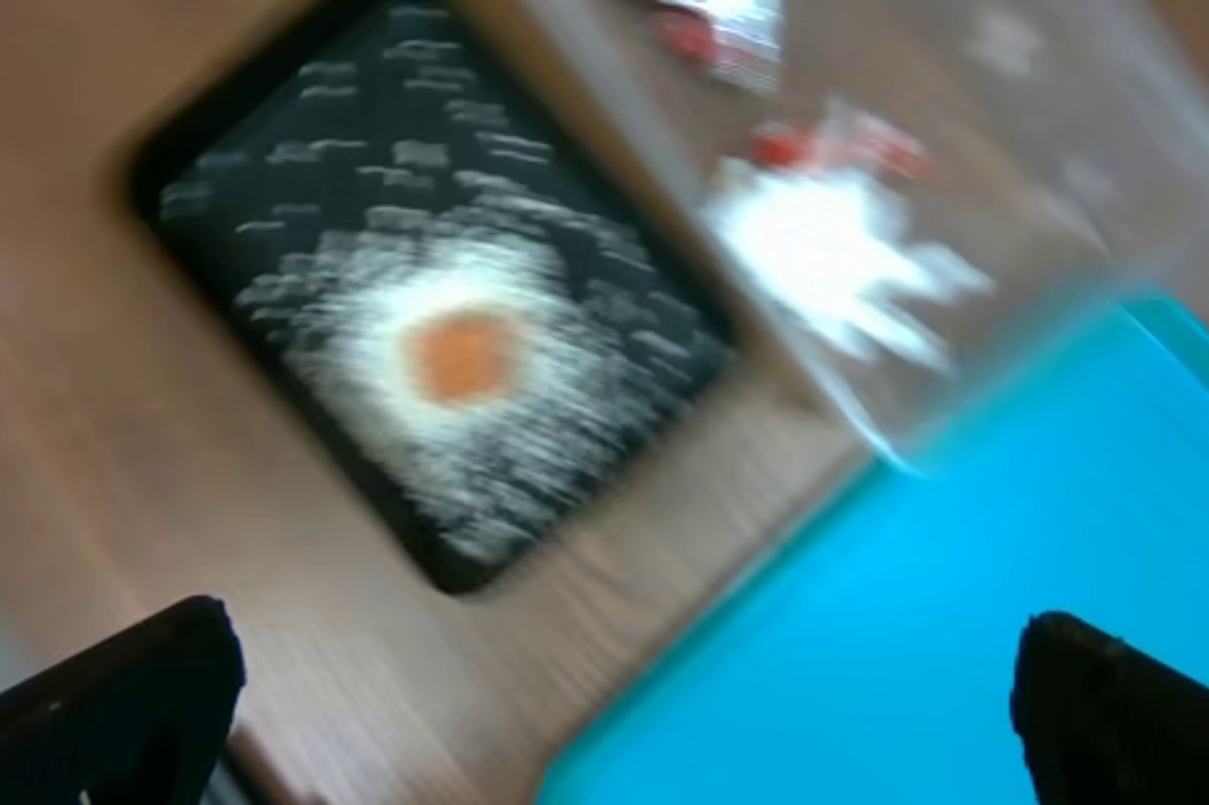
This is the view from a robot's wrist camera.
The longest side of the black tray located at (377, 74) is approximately 28 centimeters.
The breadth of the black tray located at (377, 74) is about 19 centimeters.
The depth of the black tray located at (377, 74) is 42 centimeters.
